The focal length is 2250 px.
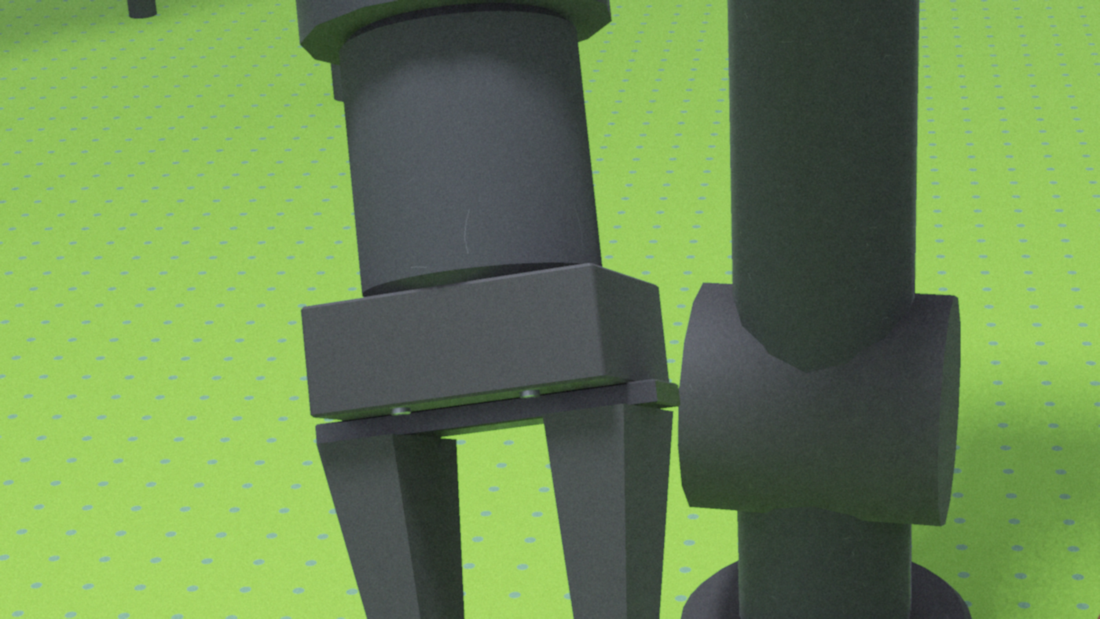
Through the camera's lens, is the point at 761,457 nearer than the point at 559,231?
No

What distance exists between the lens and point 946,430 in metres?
1.00

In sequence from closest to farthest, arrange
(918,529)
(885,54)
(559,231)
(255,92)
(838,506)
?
(559,231), (885,54), (838,506), (918,529), (255,92)

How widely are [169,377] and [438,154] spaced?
3.033 feet

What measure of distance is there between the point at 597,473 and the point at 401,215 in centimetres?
7.9

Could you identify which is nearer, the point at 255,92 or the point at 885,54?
the point at 885,54

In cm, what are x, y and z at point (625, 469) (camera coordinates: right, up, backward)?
(1.8, -3.8, -53.8)

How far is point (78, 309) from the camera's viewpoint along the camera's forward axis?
1.55 metres

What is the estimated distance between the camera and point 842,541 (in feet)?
3.31

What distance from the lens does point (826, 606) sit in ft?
3.36

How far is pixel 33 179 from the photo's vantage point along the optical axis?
1807mm

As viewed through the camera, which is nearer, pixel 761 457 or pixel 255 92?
pixel 761 457

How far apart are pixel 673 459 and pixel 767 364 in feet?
1.06

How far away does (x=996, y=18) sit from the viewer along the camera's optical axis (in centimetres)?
206.9

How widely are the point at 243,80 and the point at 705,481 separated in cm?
111.2

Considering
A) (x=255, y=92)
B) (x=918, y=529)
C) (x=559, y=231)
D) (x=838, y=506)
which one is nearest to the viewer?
(x=559, y=231)

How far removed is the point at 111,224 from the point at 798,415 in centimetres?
85.7

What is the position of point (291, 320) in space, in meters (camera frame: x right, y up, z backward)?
(-0.175, -0.008, -1.516)

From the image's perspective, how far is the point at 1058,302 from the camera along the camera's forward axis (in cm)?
147.4

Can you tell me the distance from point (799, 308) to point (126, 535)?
0.46 m

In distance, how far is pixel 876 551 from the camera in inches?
40.07

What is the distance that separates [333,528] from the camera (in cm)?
124.7

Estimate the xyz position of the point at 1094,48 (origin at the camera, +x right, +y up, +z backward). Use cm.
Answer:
(47.7, 22.9, -197.0)
